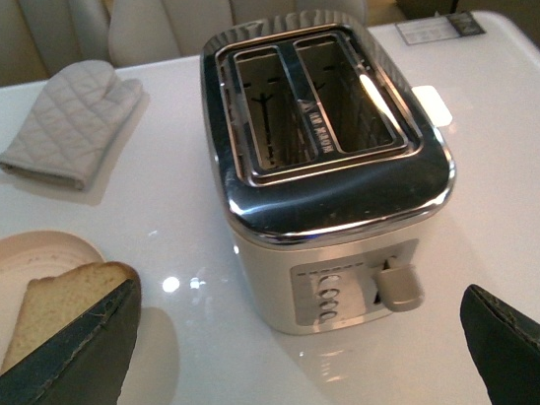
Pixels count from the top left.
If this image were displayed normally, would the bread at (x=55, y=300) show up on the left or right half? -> left
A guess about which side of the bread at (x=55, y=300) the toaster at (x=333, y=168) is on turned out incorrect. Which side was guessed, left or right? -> left
